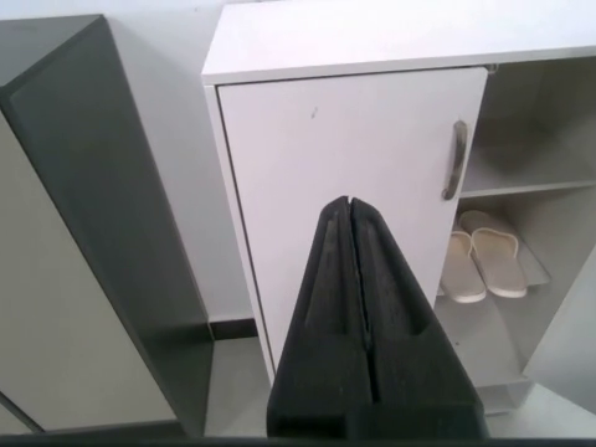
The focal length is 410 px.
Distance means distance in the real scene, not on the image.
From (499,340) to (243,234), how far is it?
0.62 m

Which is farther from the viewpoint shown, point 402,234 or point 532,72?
point 532,72

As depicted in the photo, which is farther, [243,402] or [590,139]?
[243,402]

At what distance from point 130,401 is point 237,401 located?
0.893 ft

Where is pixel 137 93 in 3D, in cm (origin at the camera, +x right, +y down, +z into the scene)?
(-24.4, -19.7, 63.1)

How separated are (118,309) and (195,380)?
1.184ft

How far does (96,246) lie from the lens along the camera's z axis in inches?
19.10

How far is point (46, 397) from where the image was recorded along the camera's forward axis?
0.66 m

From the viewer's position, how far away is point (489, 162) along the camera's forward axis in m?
0.57

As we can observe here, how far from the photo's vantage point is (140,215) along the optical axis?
631 mm

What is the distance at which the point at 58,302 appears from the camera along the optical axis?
0.52 metres

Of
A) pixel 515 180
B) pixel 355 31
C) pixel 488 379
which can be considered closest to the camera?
pixel 355 31

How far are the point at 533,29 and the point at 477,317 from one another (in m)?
0.62

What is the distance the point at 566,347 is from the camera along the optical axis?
64.3cm

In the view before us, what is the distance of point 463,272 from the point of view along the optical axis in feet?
2.18

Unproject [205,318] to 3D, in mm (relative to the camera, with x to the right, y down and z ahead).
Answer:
(-214, 221, 950)

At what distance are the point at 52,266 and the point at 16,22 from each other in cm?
32.9

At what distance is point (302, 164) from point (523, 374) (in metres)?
0.63

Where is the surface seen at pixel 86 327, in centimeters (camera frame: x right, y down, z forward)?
(-28.2, 13.9, 55.0)

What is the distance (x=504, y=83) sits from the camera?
0.64m

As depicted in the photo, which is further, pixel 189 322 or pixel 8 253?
pixel 189 322

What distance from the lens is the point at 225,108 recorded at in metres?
0.36

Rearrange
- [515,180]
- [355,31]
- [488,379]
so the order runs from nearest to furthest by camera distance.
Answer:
1. [355,31]
2. [515,180]
3. [488,379]
